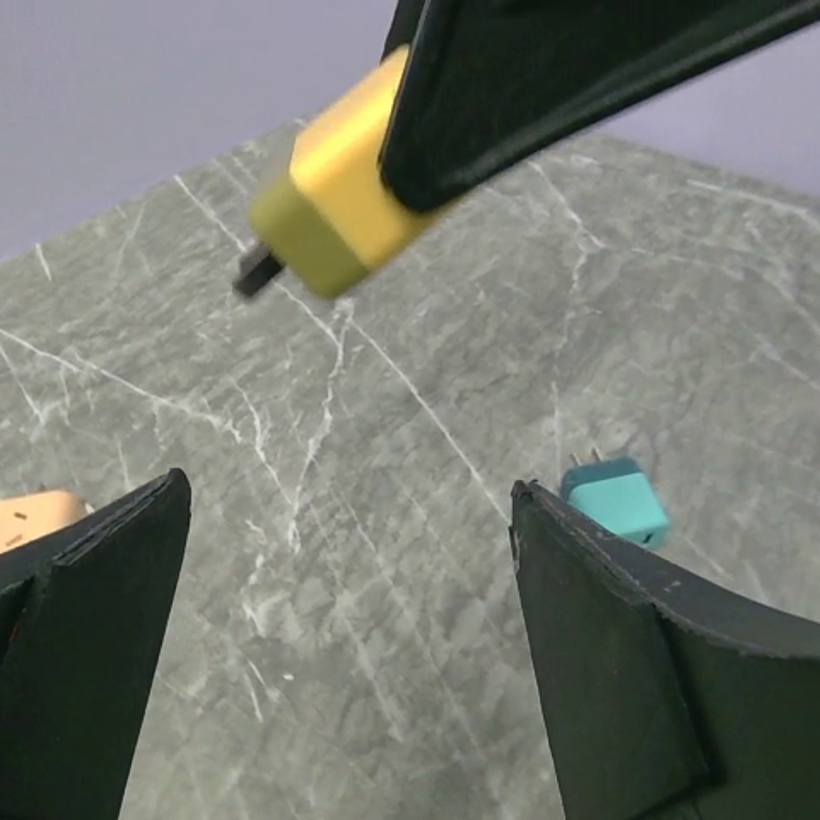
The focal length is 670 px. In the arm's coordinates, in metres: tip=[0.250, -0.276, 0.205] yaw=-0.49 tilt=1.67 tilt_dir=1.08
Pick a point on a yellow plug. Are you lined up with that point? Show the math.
Yellow plug: at (330, 222)
Going straight down, the gripper lands at: (383, 773)
Error right in the picture: about -0.001 m
Error up in the picture: about 0.020 m
Picture right, in the arm's axes = (cos(yaw), sin(yaw)) = (cos(-0.49), sin(-0.49)) = (0.882, -0.471)
Picture up, in the arm's axes = (-sin(yaw), cos(yaw)) = (0.471, 0.882)
Move = error right * picture right + error up * picture up = -0.001 * (0.882, -0.471) + 0.020 * (0.471, 0.882) = (0.009, 0.018) m
New position = tip + move = (0.250, -0.276) + (0.009, 0.018) = (0.259, -0.258) m
Distance to move = sqrt(0.009^2 + 0.018^2) = 0.02012 m
Lined up (within 0.02 m)? 0.02012 >= 0.02, so no
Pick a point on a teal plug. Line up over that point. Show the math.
Teal plug: at (610, 491)
Going straight down, the gripper lands at: (383, 773)
Error right in the picture: about 0.117 m
Error up in the picture: about 0.125 m
Picture right, in the arm's axes = (cos(yaw), sin(yaw)) = (cos(-0.49), sin(-0.49)) = (0.882, -0.471)
Picture up, in the arm's axes = (-sin(yaw), cos(yaw)) = (0.471, 0.882)
Move = error right * picture right + error up * picture up = 0.117 * (0.882, -0.471) + 0.125 * (0.471, 0.882) = (0.162, 0.055) m
New position = tip + move = (0.250, -0.276) + (0.162, 0.055) = (0.412, -0.221) m
Distance to move = sqrt(0.162^2 + 0.055^2) = 0.171 m
Lined up before moving (within 0.02 m)? 0.171 >= 0.02, so no
